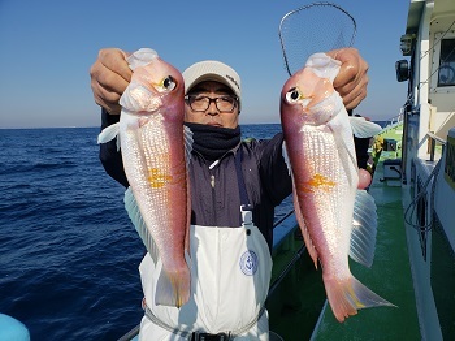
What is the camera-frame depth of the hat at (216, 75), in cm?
100.0
